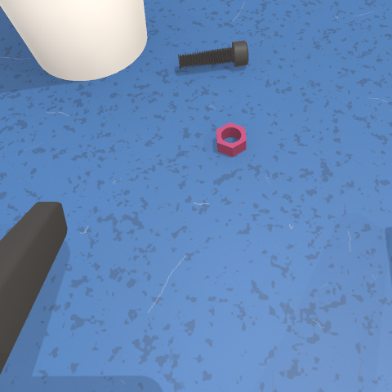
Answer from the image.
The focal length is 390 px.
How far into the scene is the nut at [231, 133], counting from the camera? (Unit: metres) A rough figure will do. That's 0.13 metres.
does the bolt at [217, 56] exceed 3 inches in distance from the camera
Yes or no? yes
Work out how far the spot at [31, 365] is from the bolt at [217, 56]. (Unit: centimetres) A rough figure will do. roughly 12 centimetres
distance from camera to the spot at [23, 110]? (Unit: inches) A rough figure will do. About 6 inches from the camera.
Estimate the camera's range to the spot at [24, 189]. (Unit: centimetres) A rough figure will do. Its depth is about 13 centimetres.
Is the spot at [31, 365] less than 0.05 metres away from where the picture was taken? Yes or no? no
